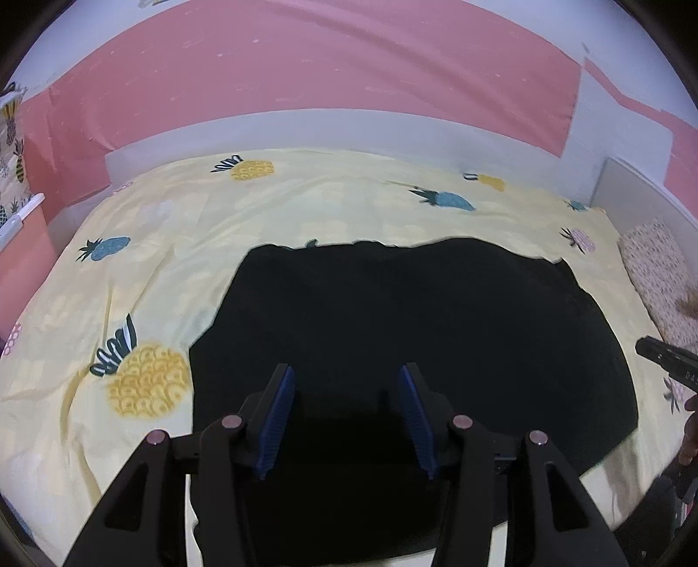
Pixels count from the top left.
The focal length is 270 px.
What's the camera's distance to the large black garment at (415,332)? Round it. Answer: 0.23 m
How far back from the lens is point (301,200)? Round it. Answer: 0.53 m
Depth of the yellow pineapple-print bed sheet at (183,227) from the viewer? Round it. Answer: 0.46 m
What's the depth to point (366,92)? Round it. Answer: 0.59 m
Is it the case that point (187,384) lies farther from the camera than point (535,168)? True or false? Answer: False
